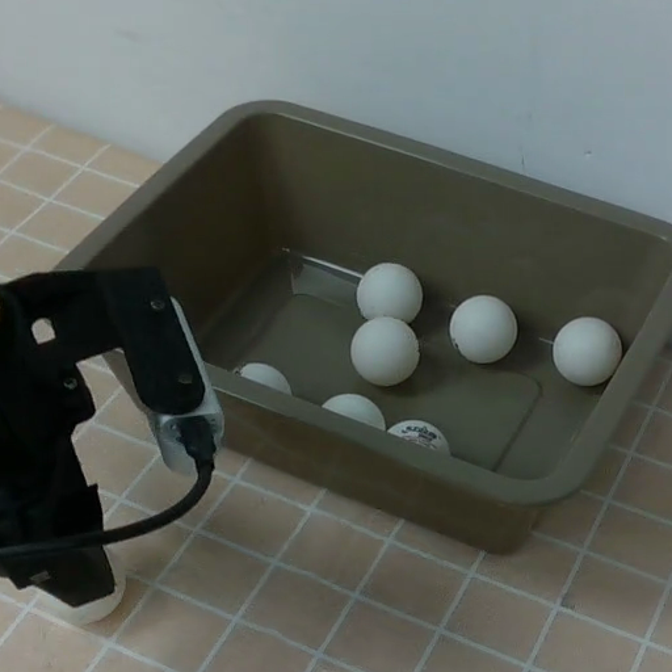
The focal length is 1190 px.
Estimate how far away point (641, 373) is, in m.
0.59
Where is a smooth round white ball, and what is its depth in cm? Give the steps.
Pixel: (385, 339)
Edge pixels: (351, 352), (419, 352)
Size in the image = 419 - 351 = 68 px
True size ≈ 4.0 cm
Depth = focal length · true size / size in the image = 1190 · 4.0 / 68 = 70.0 cm
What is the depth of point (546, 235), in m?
0.69
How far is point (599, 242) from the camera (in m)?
0.68
